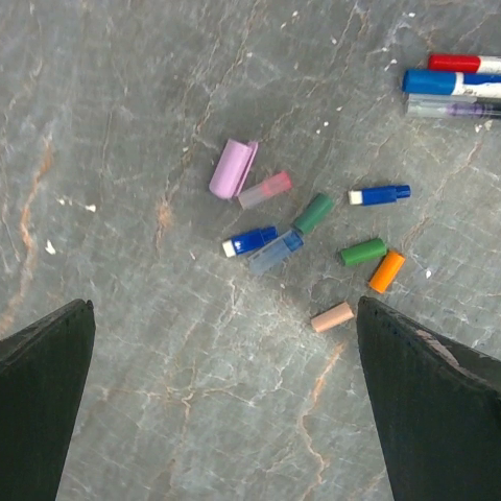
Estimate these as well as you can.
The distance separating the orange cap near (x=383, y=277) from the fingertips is 0.209 m.
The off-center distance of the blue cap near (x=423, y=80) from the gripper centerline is 0.131 m to the right.
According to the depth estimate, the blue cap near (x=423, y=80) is 0.295 m from the camera.
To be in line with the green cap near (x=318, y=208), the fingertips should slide 0.066 m to the right.
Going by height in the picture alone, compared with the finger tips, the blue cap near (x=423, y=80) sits higher.
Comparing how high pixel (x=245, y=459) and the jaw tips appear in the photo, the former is lower.
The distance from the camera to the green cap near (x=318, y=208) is 0.320 m.
